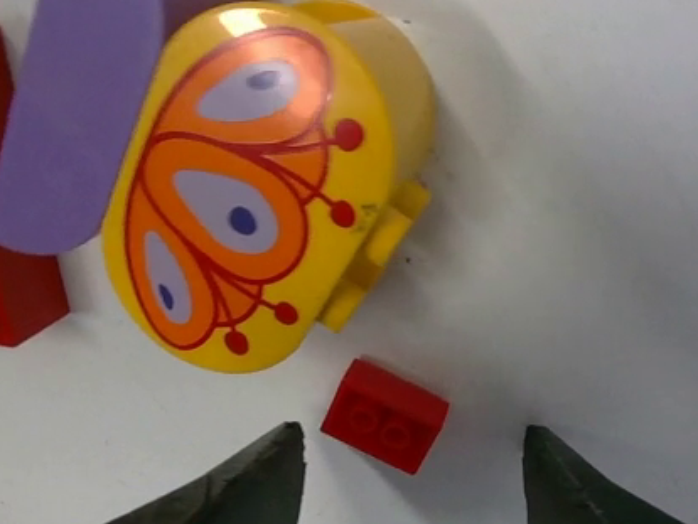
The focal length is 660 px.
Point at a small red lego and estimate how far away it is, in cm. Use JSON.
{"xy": [381, 415], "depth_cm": 14.6}
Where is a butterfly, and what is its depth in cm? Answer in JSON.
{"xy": [231, 165], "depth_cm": 9.9}
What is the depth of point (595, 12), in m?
0.11
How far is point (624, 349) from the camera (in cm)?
13.5
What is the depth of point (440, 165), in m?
0.12
